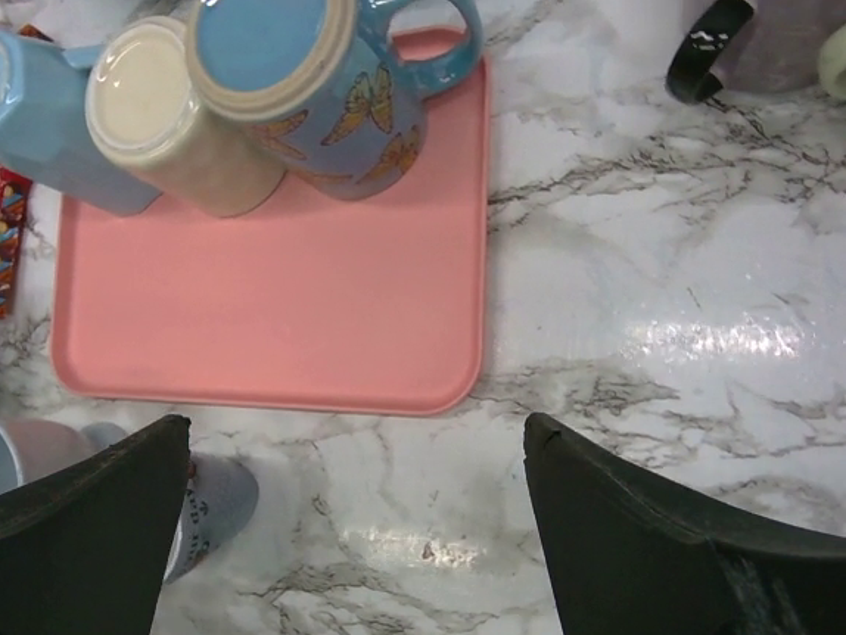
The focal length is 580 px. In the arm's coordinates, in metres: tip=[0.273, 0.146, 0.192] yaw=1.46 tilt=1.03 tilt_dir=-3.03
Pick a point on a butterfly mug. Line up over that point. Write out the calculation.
Butterfly mug: pixel (307, 72)
Going straight down, the gripper lands at: (480, 425)
Offset right in the image ≈ -0.044 m
Offset up in the image ≈ 0.143 m
Image right, in the arm's axes = (cos(yaw), sin(yaw)) = (cos(1.46), sin(1.46)) = (0.111, 0.994)
Image up, in the arm's axes = (-sin(yaw), cos(yaw)) = (-0.994, 0.111)
Move = offset right × image right + offset up × image up = -0.044 × (0.111, 0.994) + 0.143 × (-0.994, 0.111) = (-0.147, -0.028) m
New position = tip + move = (0.273, 0.146) + (-0.147, -0.028) = (0.126, 0.118) m
Length of the move = √((-0.147)² + (-0.028)²) = 0.150 m
Already lined up (within 0.02 m)? 0.150 ≥ 0.02, so no
